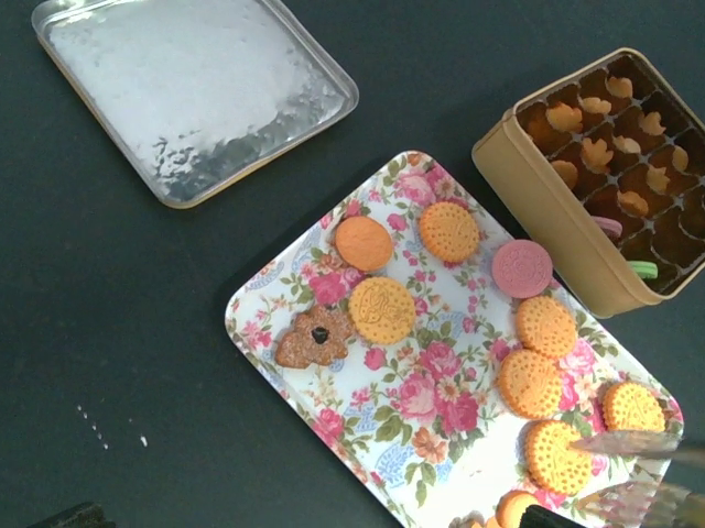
[request] Sliding the orange swirl cookie near (381,305) straight sideways in the image until it meets the pink cookie near (520,268), which direction would it travel: left or right?
a: left b: right
[reply] b: right
[request] If the photo were rotated 90 degrees counterclockwise, would the pink cookie near (520,268) appear below or above the orange swirl cookie near (381,305)?
a: below b: above
[reply] b: above
